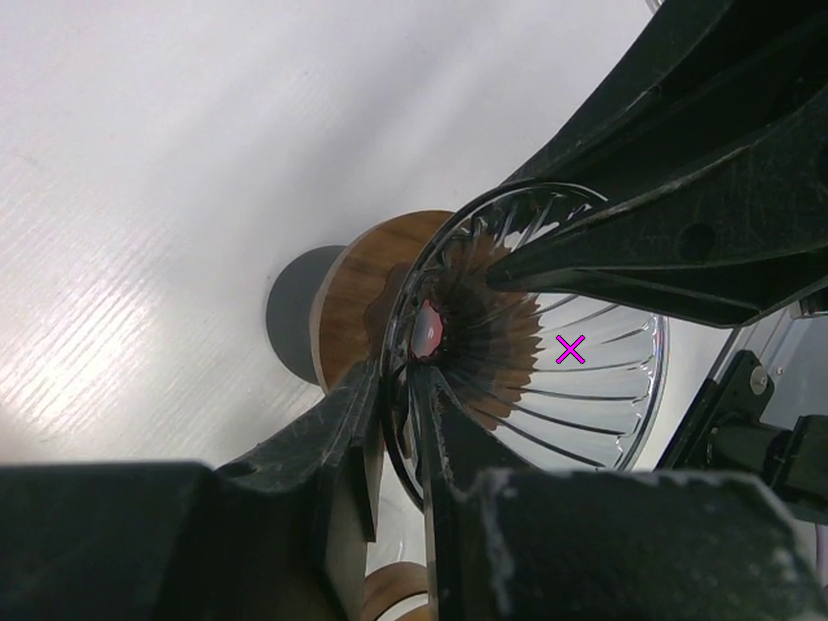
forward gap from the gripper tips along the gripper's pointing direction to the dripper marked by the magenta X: 2.7 cm
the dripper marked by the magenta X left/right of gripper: right
